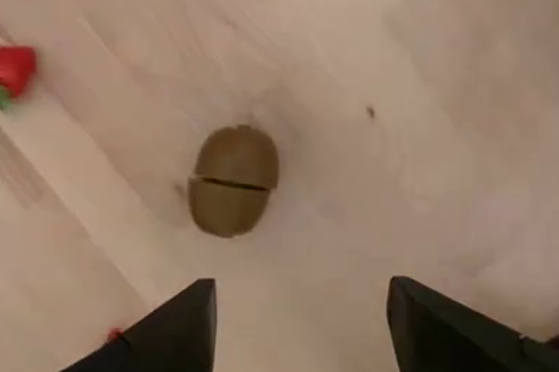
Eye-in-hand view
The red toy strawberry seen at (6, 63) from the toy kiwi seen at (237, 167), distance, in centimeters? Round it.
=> About 15 cm
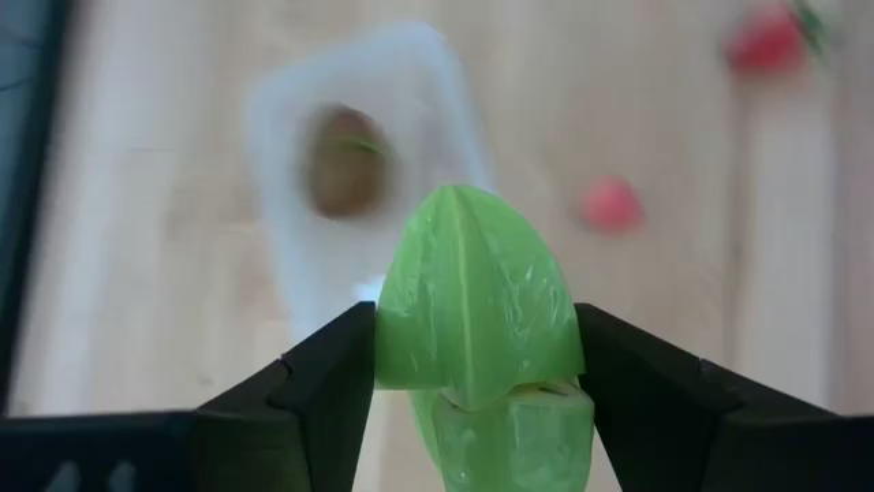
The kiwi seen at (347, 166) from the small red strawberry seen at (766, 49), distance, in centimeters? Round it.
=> About 24 cm
